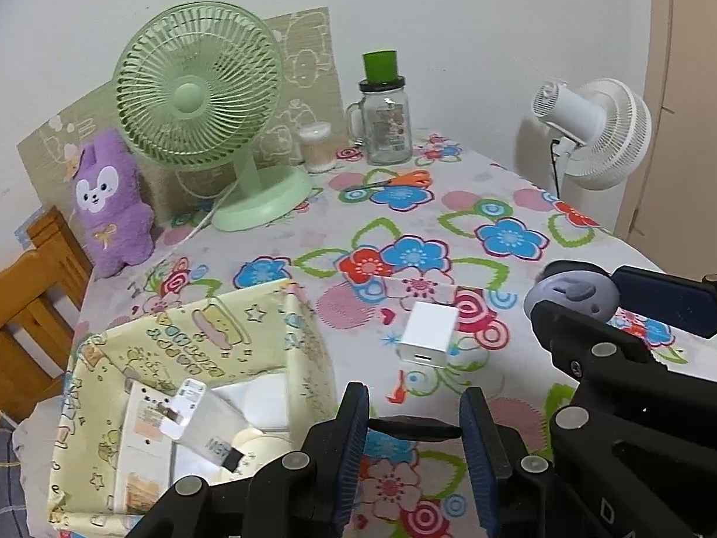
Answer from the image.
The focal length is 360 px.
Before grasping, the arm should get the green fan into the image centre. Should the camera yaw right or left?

Left.

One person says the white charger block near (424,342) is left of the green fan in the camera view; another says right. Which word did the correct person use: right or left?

Right.

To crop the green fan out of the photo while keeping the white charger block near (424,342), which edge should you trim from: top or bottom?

Top.

